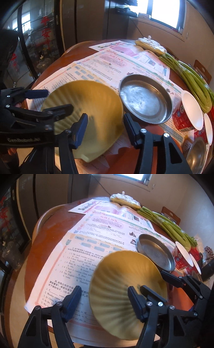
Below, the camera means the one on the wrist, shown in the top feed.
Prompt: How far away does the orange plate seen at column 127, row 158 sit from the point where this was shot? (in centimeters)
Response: 8.3 centimeters

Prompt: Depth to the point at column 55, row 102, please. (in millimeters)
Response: 138 millimeters

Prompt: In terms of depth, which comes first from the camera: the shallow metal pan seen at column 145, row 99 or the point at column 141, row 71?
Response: the shallow metal pan seen at column 145, row 99

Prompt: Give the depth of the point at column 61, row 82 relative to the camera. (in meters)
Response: 0.191 meters

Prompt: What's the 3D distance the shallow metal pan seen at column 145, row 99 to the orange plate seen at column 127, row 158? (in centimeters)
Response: 13.5 centimeters

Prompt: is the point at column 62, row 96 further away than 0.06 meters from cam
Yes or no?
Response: yes

